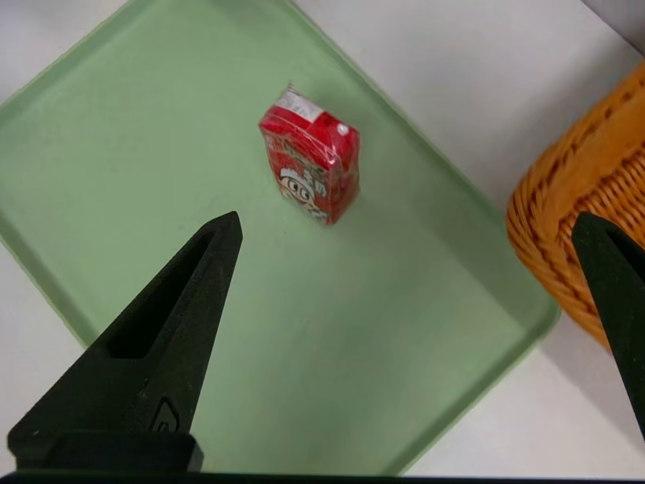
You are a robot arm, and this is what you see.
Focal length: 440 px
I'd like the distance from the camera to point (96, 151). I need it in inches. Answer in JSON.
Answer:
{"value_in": 13.5}
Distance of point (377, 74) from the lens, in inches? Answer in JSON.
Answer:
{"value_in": 12.7}
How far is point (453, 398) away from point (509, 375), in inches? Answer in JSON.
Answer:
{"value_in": 1.6}
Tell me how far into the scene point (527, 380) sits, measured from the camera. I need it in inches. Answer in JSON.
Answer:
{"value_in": 10.9}
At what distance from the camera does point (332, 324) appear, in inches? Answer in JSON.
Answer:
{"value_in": 11.8}
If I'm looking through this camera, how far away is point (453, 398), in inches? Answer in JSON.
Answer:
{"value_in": 11.1}
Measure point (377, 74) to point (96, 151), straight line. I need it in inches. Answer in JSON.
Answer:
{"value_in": 8.5}
